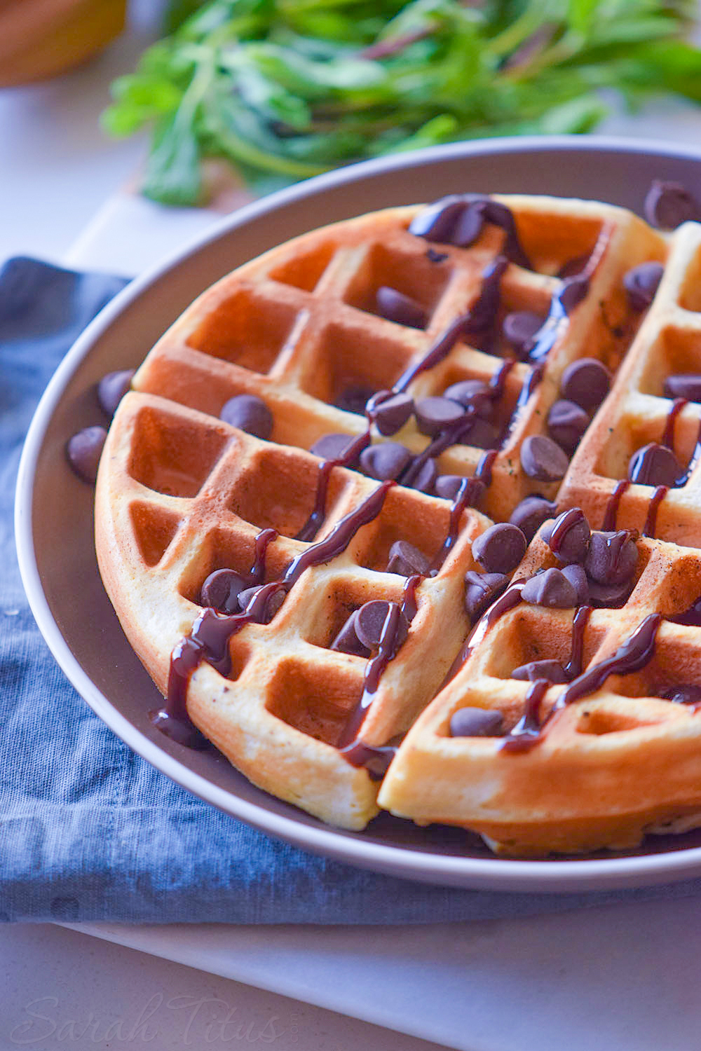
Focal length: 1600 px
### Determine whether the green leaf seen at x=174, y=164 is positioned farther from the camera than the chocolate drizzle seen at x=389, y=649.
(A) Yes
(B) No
(A)

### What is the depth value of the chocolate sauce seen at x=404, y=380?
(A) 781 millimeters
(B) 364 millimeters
(B)

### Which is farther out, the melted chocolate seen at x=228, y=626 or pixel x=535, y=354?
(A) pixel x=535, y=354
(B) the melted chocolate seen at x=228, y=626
(A)

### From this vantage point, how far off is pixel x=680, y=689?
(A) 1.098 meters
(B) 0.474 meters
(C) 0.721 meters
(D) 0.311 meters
(D)

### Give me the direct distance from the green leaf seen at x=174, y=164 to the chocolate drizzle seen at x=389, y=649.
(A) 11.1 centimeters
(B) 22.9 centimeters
(B)

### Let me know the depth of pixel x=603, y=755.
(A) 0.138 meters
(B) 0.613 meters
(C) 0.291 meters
(C)

